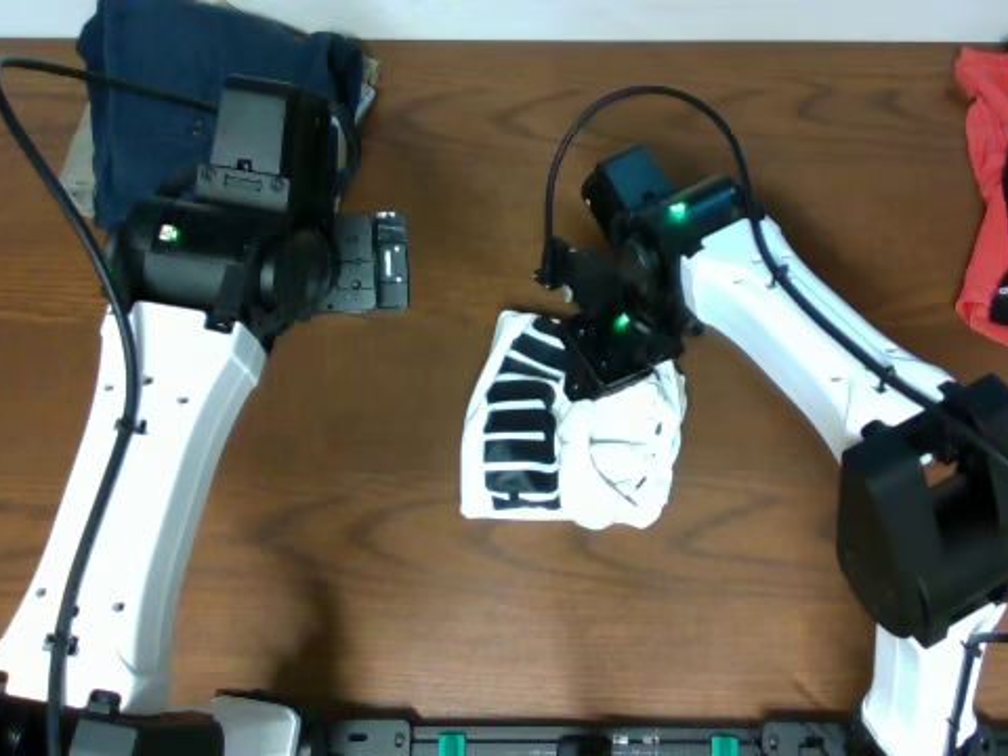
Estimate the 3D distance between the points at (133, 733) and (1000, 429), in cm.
41.8
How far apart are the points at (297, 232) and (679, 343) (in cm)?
36.3
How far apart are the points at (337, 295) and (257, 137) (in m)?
0.152
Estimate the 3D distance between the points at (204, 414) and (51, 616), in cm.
10.5
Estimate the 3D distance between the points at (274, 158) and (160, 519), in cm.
20.0
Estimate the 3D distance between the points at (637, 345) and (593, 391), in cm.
5.1
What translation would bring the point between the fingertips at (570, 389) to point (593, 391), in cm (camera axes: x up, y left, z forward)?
0.0, -1.4, -9.8
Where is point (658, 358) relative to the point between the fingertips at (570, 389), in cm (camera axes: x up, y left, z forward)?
2.7, -6.9, -7.3
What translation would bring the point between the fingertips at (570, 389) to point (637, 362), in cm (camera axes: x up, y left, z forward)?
2.3, -5.0, -9.1
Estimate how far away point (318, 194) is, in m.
0.546
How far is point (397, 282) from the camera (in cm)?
65.6
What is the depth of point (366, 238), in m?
0.633
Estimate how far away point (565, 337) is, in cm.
75.7
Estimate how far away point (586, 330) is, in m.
0.763
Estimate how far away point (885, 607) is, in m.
0.520
